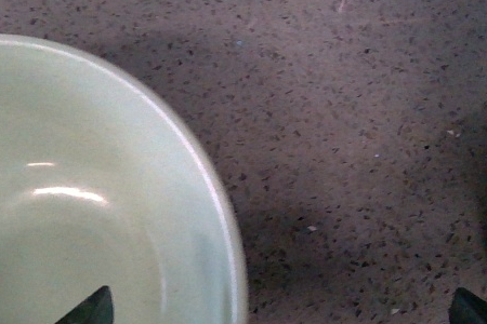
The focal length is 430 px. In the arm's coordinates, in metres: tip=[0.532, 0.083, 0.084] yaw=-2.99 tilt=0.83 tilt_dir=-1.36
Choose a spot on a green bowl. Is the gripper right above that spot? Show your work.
Green bowl: pixel (48, 180)
Where the gripper would land: (268, 308)
Error right in the image ≈ -0.074 m
Error up in the image ≈ 0.040 m
Image right, in the arm's axes = (cos(yaw), sin(yaw)) = (cos(-2.99), sin(-2.99)) = (-0.989, -0.151)
Image up, in the arm's axes = (-sin(yaw), cos(yaw)) = (0.151, -0.989)
Move = error right * image right + error up * image up = -0.074 * (-0.989, -0.151) + 0.040 * (0.151, -0.989) = (0.079, -0.028) m
Goal = tip + move = (0.532, 0.083) + (0.079, -0.028) = (0.611, 0.055) m
Distance to move = sqrt(0.079^2 + (-0.028)^2) = 0.084 m
Lined up (within 0.02 m)? 0.084 >= 0.02, so no
